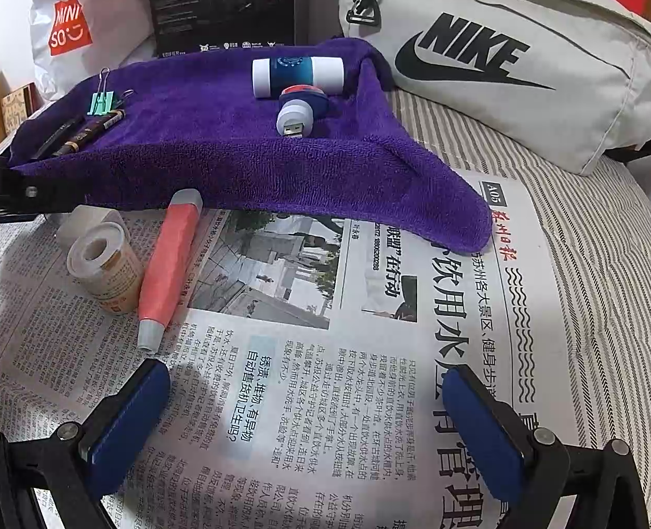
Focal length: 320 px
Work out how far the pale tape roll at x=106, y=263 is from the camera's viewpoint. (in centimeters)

10.2

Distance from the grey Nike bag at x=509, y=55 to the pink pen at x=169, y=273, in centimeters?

29.1

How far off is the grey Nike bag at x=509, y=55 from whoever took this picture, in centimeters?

19.1

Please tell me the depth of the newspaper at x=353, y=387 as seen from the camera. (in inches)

4.2

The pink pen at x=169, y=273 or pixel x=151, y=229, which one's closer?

pink pen at x=169, y=273

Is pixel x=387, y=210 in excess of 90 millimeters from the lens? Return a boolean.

True

